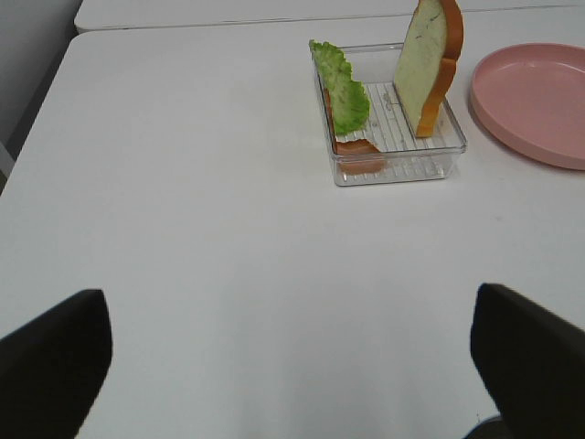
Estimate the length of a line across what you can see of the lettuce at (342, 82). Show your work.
Actual size ~ 10.2 cm
Endpoints: (331, 43), (355, 129)
Size in the image = sqrt((355 - 331)**2 + (129 - 43)**2) = 89 px
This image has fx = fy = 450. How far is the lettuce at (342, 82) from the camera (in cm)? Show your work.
Distance = focal length * actual size / size in the image = 450 * 10.2 / 89 = 51.6 cm
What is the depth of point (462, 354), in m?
0.358
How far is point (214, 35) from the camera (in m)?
0.665
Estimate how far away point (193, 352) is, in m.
0.362
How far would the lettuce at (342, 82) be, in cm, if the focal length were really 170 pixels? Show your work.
Distance = focal length * actual size / size in the image = 170 * 10.2 / 89 = 19.5 cm
